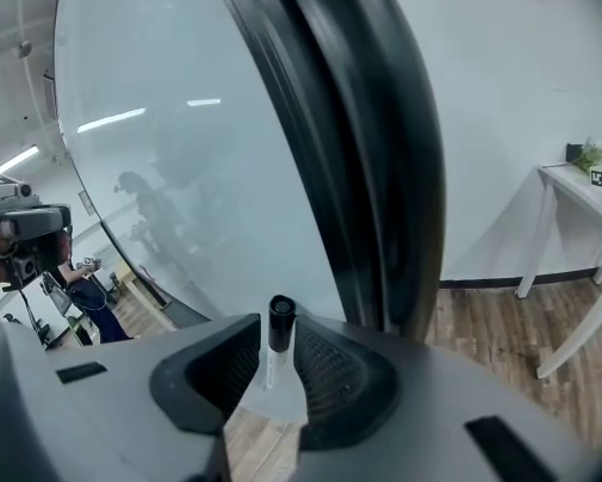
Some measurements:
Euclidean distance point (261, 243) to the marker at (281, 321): 0.054m
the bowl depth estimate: Bowl not visible
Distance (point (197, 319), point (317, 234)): 0.376m
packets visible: No
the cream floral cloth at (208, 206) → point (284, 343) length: Not in this picture
